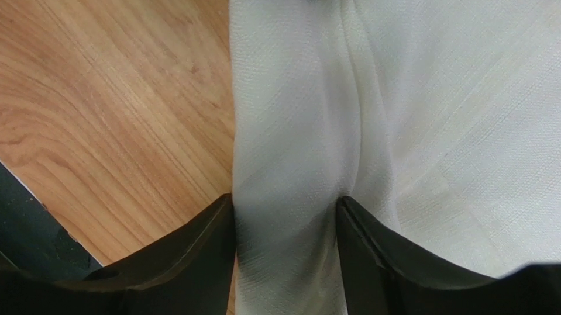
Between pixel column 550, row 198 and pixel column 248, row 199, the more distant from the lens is pixel column 550, row 198.
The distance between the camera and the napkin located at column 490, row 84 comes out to six inches.
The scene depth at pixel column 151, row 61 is six inches.
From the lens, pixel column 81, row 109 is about six inches away.
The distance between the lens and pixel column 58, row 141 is six inches.
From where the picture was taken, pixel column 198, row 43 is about six inches away.
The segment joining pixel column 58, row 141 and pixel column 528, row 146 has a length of seven inches.
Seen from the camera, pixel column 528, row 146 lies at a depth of six inches.
